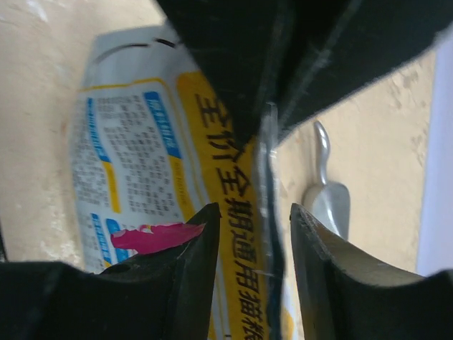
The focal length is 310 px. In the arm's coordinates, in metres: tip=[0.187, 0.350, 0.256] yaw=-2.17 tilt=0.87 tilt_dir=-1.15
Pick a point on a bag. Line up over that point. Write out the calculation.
Bag: at (134, 154)
Going straight down, the gripper lands at: (142, 177)
Gap right in the image: about -0.042 m
Gap up in the image: about 0.033 m
Image right, in the arm's axes = (cos(yaw), sin(yaw)) = (cos(-2.17), sin(-2.17)) = (-0.564, -0.826)
Image up, in the arm's axes = (-sin(yaw), cos(yaw)) = (0.826, -0.564)
Move = gap right * image right + gap up * image up = -0.042 * (-0.564, -0.826) + 0.033 * (0.826, -0.564) = (0.051, 0.016) m
New position = tip + move = (0.187, 0.350) + (0.051, 0.016) = (0.238, 0.366) m
Length of the move = sqrt(0.051^2 + 0.016^2) = 0.053 m
Lined up before the move (within 0.02 m)? 0.053 >= 0.02, so no
